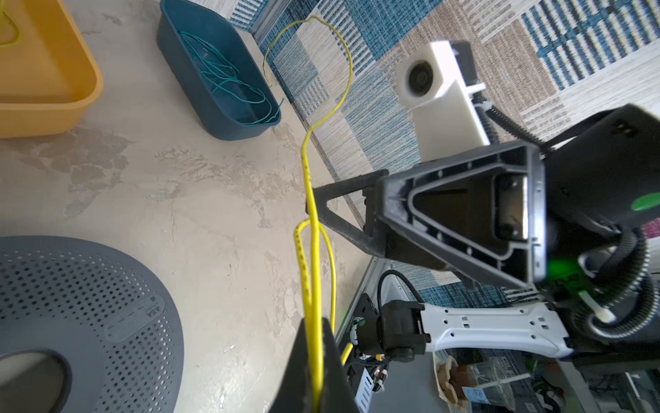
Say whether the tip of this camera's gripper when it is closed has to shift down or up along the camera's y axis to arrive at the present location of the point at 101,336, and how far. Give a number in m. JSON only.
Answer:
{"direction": "down", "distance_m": 0.050}

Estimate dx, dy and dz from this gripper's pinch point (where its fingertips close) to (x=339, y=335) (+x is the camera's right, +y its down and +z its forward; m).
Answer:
(0.047, 0.203, 0.369)

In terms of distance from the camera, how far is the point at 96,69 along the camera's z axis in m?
0.255

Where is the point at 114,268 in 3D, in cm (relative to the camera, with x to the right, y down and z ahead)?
(-17.6, 5.7, 20.2)

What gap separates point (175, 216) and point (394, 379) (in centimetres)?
56.1

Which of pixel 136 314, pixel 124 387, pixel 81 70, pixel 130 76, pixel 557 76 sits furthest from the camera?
pixel 557 76

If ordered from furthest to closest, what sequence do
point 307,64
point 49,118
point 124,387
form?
1. point 307,64
2. point 49,118
3. point 124,387

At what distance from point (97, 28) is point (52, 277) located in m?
0.365

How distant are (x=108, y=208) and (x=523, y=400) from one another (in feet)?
3.146

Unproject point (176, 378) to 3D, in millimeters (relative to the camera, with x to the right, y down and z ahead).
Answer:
(-123, 148, 204)

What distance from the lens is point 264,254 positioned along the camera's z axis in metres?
0.406

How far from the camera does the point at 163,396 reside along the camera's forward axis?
7.61 inches

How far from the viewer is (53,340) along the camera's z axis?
0.538ft

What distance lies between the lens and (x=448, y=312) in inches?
15.48

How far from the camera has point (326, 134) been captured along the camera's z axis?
72.4cm

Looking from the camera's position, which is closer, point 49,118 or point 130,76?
point 49,118

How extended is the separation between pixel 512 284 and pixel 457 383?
745 millimetres

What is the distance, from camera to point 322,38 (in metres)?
0.642

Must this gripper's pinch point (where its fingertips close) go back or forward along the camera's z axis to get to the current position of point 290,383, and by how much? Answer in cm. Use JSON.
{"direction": "back", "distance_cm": 3.5}

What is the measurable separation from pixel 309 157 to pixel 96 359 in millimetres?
542

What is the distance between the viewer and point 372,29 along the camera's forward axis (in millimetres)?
577

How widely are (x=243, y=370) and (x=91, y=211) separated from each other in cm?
25.8

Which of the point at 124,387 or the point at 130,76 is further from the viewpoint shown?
the point at 130,76

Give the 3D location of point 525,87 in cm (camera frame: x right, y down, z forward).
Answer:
(43.2, -21.6, 47.8)

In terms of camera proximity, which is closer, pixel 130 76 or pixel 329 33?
pixel 130 76

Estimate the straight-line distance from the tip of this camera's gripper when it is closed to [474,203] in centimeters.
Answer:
10.0

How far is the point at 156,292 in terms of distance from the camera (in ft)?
0.713
